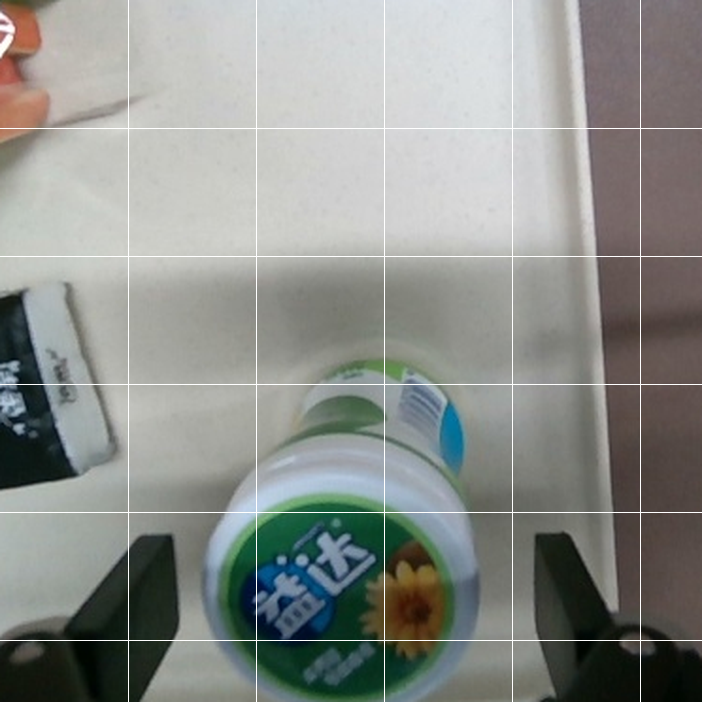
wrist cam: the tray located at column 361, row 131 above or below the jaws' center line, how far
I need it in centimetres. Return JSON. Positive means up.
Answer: {"up_cm": 9.4}
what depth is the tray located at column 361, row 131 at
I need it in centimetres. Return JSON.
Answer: {"value_cm": 20.1}
